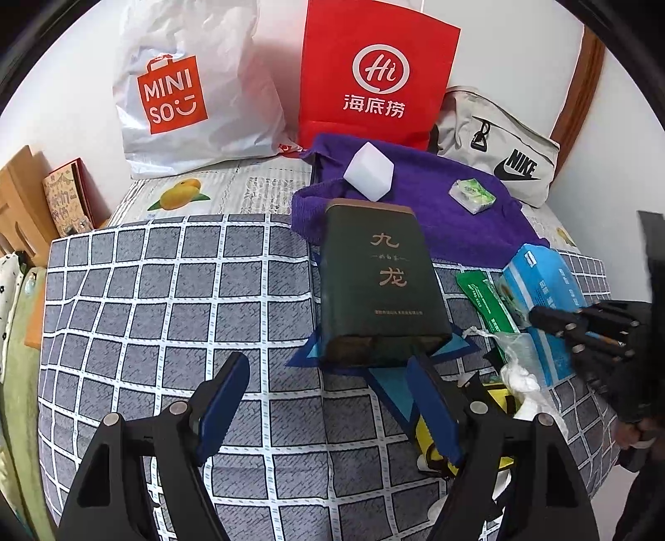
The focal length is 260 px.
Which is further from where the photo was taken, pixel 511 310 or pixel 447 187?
pixel 447 187

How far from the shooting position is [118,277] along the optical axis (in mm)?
192

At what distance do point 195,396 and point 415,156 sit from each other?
42.1 centimetres

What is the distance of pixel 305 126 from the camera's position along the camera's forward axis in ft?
1.13

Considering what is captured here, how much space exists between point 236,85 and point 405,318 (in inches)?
11.69

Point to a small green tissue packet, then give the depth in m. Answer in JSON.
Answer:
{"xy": [472, 195], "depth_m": 0.307}

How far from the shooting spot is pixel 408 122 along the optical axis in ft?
1.10

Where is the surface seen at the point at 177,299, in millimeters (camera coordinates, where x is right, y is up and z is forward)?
(-131, -8, 194)

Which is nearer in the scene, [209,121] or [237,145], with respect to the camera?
[209,121]

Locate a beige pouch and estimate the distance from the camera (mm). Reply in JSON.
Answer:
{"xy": [498, 154], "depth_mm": 343}

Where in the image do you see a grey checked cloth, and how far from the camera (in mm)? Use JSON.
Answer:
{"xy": [166, 299], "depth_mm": 192}

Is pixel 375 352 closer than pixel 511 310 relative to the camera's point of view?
Yes

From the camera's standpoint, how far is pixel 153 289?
0.19 metres

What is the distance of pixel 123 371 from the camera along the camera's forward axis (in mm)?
151

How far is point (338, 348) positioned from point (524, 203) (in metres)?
0.55

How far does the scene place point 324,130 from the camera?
1.146ft

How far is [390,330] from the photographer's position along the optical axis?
0.456ft

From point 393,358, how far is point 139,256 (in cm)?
24.9

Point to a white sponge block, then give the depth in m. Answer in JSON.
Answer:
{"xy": [369, 172], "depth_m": 0.266}

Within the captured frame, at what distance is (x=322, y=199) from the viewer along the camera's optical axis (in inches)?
8.11

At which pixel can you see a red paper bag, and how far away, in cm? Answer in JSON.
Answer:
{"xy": [374, 79], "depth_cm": 27.6}

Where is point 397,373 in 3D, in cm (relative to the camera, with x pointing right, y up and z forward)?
(5.4, -6.5, 18.8)

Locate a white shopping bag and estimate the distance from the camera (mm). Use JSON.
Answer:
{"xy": [187, 95], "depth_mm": 194}
